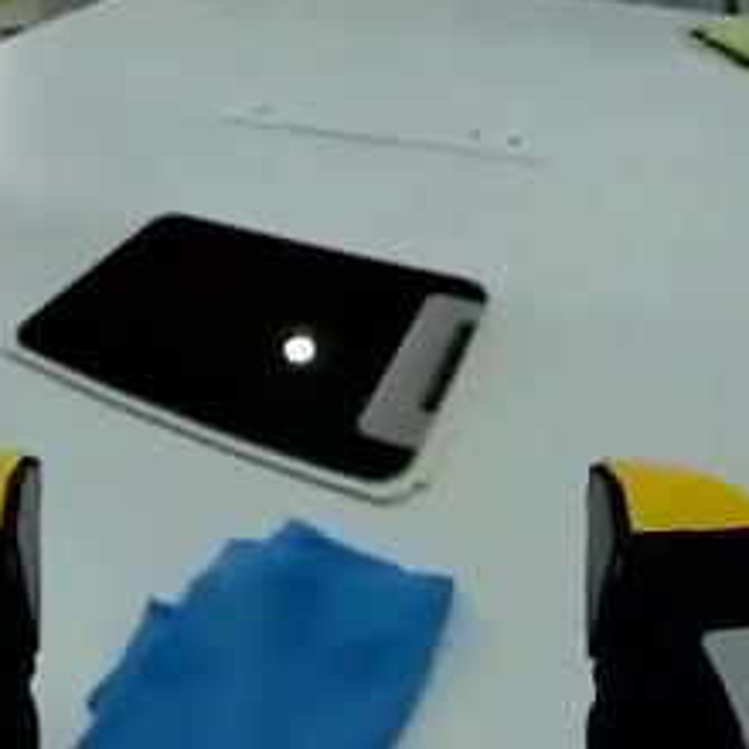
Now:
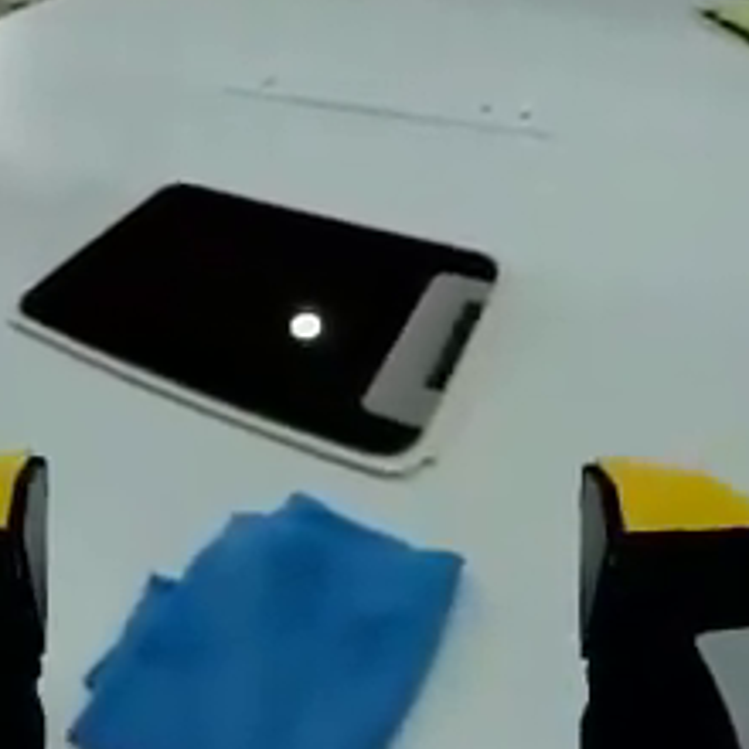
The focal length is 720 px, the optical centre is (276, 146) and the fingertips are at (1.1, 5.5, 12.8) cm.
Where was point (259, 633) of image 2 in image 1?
[255, 654]
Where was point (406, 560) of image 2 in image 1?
[399, 583]
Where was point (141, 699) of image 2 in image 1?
[141, 719]
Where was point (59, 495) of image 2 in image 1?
[52, 501]
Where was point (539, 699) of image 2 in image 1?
[532, 717]
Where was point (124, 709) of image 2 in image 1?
[124, 730]
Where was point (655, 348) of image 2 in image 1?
[645, 367]
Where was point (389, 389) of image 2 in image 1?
[383, 412]
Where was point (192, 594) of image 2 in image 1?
[190, 618]
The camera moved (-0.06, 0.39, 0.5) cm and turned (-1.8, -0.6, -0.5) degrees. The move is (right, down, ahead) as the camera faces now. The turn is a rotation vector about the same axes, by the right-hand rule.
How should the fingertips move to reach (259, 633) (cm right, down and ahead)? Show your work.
In image 1: (255, 654)
Lens distortion: too large to triangulate
Depth by eye ≈ 19.9 cm
Right of the camera ≈ -0.6 cm
Down from the camera ≈ 16.2 cm
Offset = (right, down, depth) − fingertips = (-0.6, 16.2, 19.9) − (1.1, 5.5, 12.8) = (-1.7, 10.7, 7.1) cm
If I closed now, would that point be between the fingertips? no
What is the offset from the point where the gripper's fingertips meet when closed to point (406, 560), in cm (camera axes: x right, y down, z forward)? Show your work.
In image 1: (399, 583)
Lens distortion: too large to triangulate
Depth by eye ≈ 22.1 cm
Right of the camera ≈ 4.6 cm
Down from the camera ≈ 14.6 cm
Offset = (right, down, depth) − fingertips = (4.6, 14.6, 22.1) − (1.1, 5.5, 12.8) = (3.5, 9.1, 9.3) cm
If I closed now, would that point be between the fingertips? no
